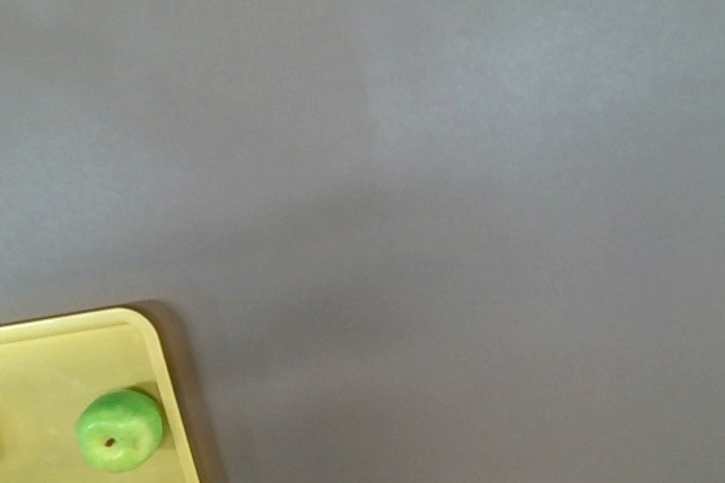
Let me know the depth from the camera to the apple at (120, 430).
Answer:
around 58.6cm
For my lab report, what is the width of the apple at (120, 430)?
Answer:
around 8.0cm
